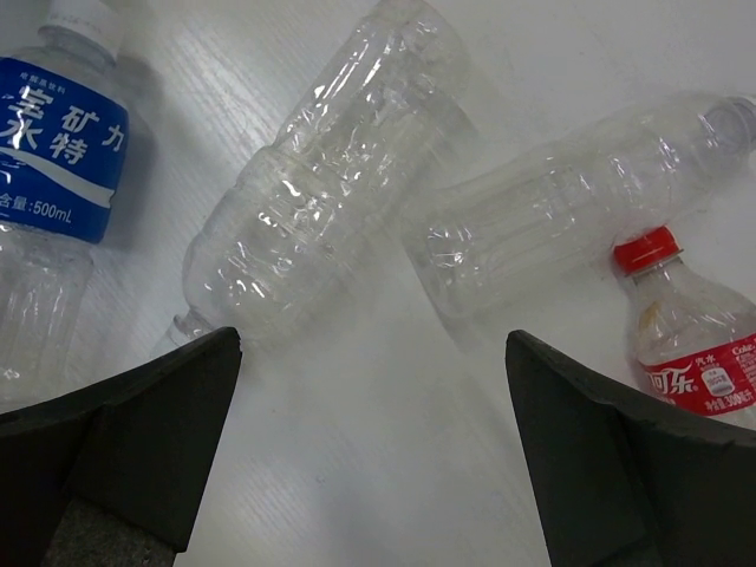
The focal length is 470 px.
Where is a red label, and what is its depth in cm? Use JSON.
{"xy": [710, 383], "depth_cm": 22.4}
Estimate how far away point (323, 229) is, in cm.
26.1
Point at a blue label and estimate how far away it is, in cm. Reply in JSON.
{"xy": [64, 132], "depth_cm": 20.1}
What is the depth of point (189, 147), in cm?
25.8
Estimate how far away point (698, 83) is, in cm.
28.1
